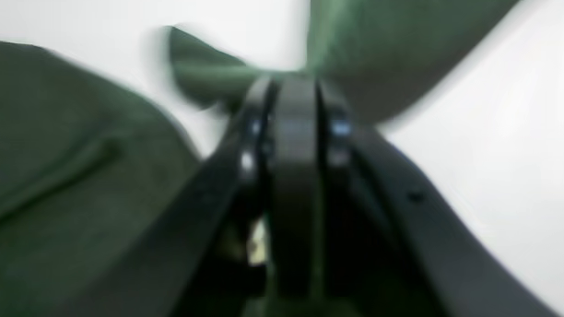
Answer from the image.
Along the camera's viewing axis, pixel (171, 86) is 24.3cm out.
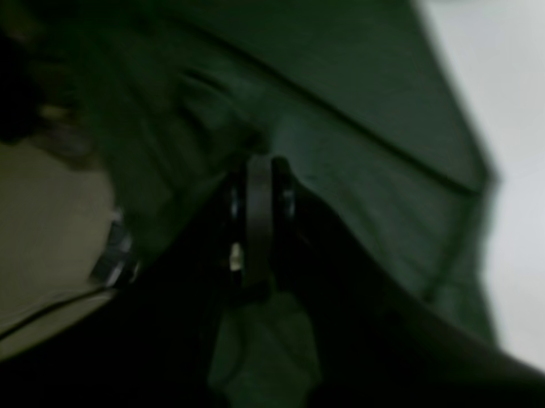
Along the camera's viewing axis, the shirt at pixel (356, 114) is 29.7cm out.
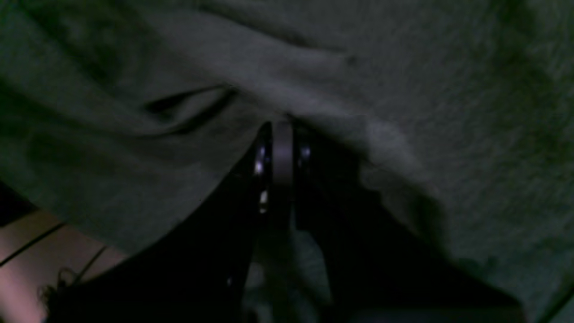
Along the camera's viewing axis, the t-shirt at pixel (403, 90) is 10.7cm out.
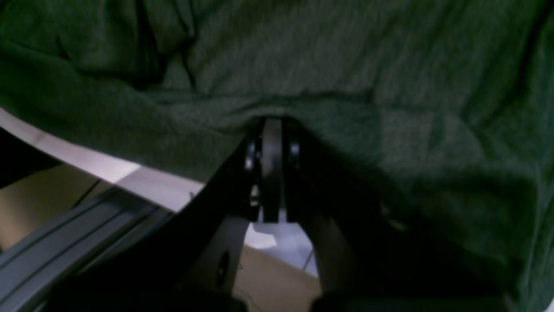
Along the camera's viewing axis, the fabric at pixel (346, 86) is 11.3cm out.
